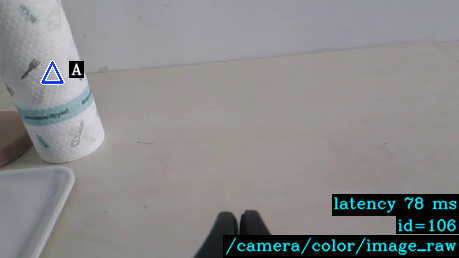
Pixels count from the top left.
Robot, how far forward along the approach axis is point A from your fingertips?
approximately 29.6 cm
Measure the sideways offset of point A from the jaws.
left 19.4 cm
